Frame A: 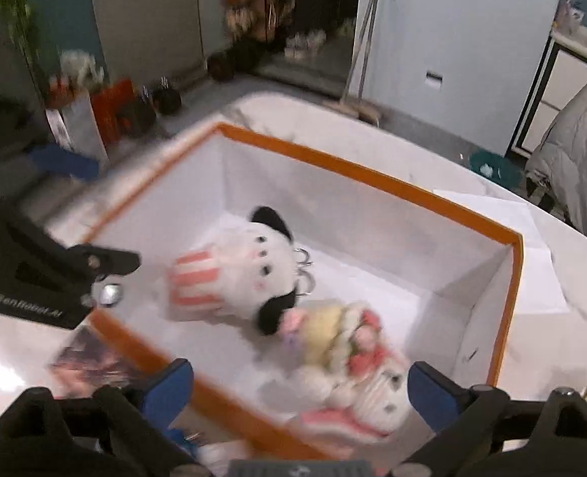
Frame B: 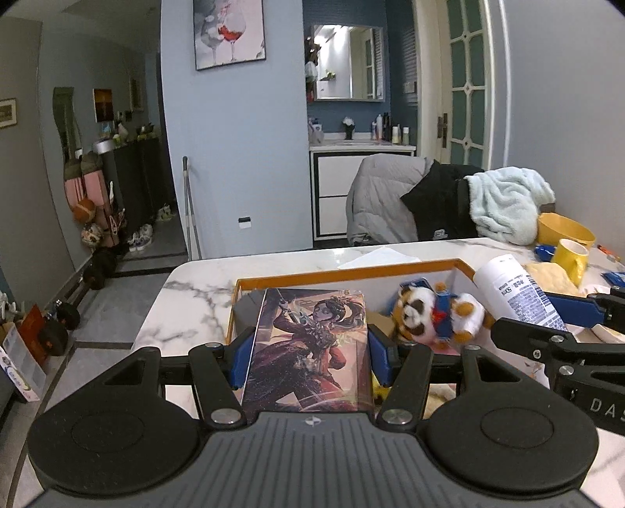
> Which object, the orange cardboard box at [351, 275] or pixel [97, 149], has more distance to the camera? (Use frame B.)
pixel [97, 149]
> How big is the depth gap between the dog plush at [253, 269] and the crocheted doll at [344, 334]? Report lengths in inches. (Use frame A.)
2.1 in
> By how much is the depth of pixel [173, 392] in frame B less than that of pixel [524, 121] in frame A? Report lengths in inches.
47.2 in
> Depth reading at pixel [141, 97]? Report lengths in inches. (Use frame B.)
120.3 in
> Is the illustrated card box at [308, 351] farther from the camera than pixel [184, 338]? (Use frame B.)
no
